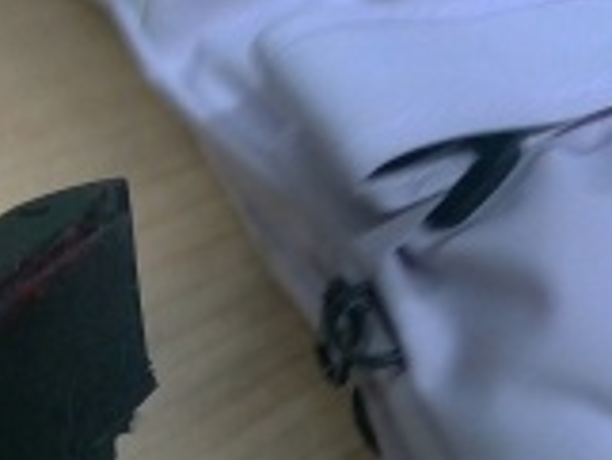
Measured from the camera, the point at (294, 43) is 114 mm away.
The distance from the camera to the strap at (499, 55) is 113 mm.
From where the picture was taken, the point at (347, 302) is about 110 mm away.
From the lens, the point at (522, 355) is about 95 mm away.
